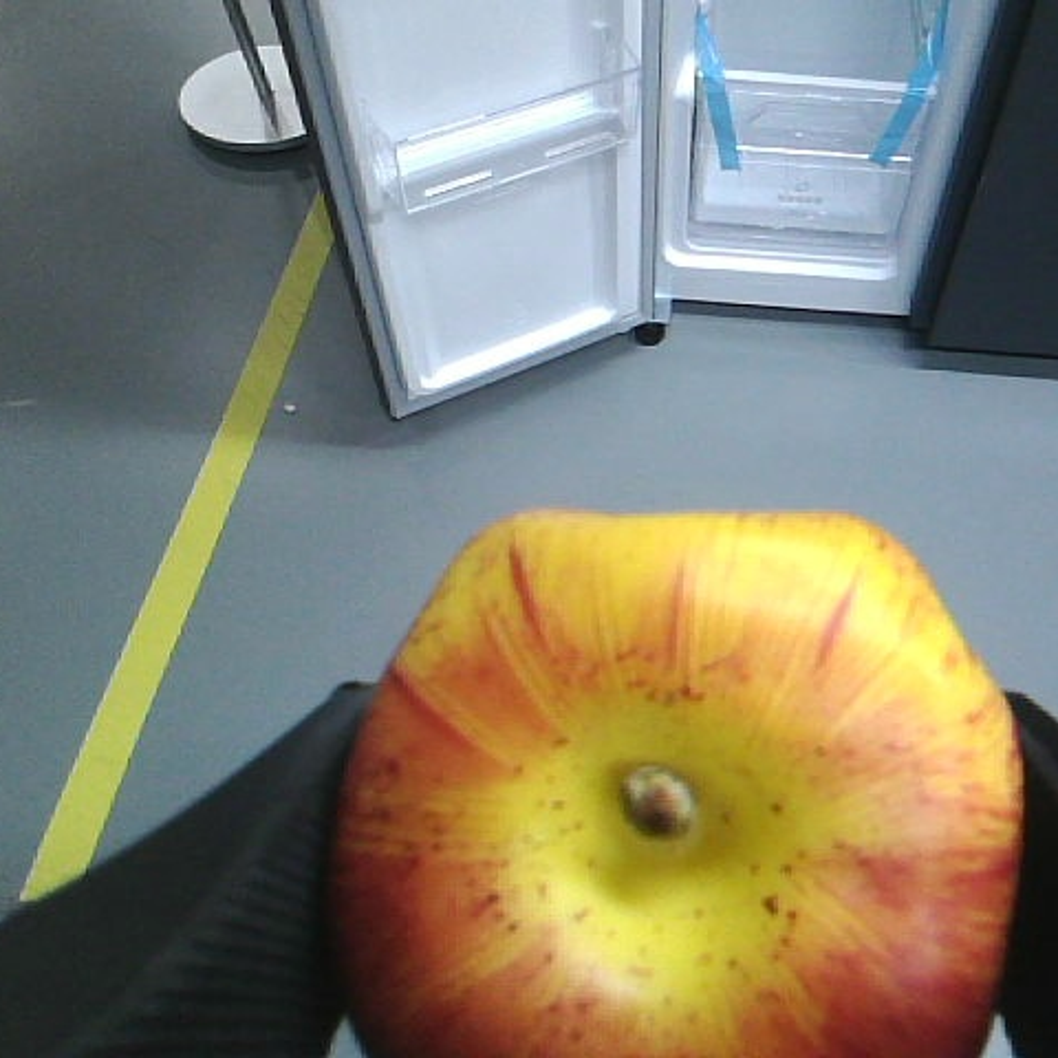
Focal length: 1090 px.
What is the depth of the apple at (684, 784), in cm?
9.7
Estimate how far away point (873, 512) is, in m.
1.374
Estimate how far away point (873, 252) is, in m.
1.515
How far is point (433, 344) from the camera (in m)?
1.314
